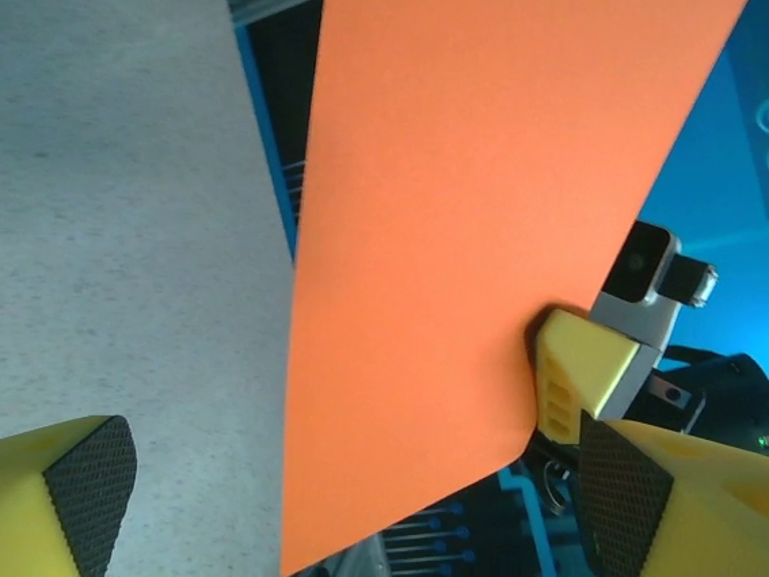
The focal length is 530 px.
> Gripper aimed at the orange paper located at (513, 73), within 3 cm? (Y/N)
N
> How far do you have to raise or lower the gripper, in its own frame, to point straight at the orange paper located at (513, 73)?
up 5.1 cm
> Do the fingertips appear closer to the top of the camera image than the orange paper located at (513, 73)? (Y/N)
N
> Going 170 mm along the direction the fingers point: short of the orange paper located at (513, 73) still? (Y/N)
N
